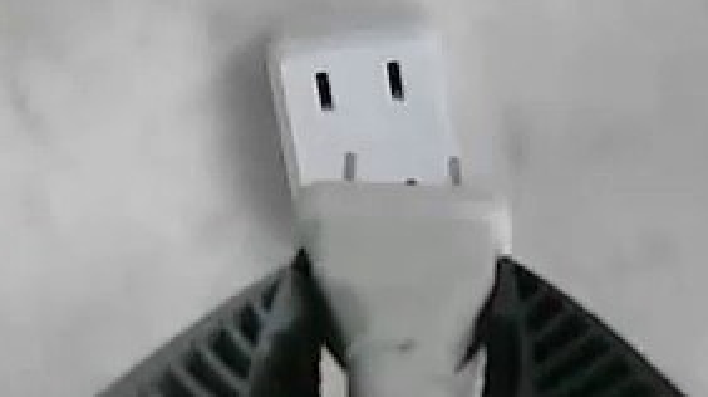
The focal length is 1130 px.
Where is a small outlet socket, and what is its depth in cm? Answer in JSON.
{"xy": [357, 109], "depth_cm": 21.4}
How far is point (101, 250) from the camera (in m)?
0.221
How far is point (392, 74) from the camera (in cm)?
21.4
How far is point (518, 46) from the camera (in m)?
0.220
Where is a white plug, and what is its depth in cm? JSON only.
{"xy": [392, 378], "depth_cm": 11.2}
